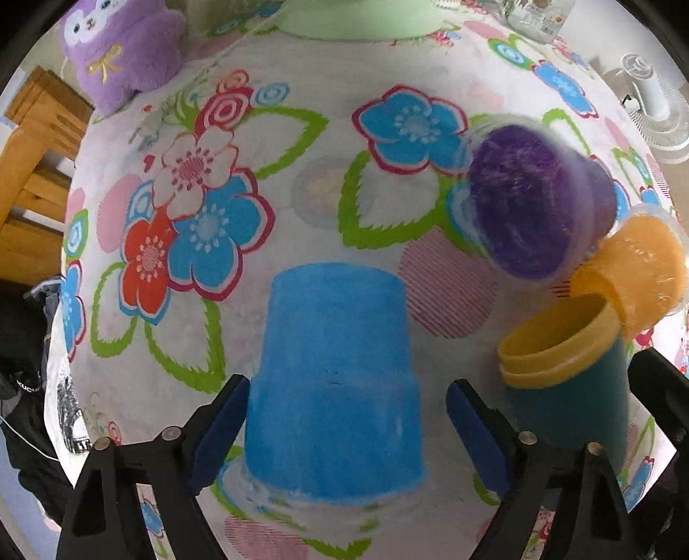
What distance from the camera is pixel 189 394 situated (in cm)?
12.8

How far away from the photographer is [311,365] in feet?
0.246

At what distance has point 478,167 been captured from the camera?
0.401 ft

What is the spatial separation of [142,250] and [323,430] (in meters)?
0.165

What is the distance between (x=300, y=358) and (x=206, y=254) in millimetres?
100

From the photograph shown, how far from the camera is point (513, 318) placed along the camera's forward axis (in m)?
0.127

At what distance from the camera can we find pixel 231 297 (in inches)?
5.38

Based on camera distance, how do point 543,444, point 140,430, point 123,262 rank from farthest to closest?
1. point 123,262
2. point 140,430
3. point 543,444

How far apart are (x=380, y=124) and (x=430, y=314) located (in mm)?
120

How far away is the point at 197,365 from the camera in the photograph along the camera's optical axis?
131 mm

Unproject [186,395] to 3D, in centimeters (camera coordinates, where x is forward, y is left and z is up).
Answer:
(12.8, 9.2, -6.5)

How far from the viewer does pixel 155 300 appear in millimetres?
139

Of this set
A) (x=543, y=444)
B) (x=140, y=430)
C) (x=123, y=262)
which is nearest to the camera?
(x=543, y=444)

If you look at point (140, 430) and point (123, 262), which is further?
point (123, 262)

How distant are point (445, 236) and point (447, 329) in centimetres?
4.9

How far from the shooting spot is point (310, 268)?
0.090 metres

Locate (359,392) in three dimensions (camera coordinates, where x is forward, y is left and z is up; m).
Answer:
(0.072, -0.004, -0.032)

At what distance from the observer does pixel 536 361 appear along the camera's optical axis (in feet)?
0.269

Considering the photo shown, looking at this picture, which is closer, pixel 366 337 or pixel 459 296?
pixel 366 337

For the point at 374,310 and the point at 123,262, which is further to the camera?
the point at 123,262

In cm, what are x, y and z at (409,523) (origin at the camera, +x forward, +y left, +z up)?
(10.8, -3.8, -14.1)

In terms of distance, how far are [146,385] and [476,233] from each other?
219 millimetres
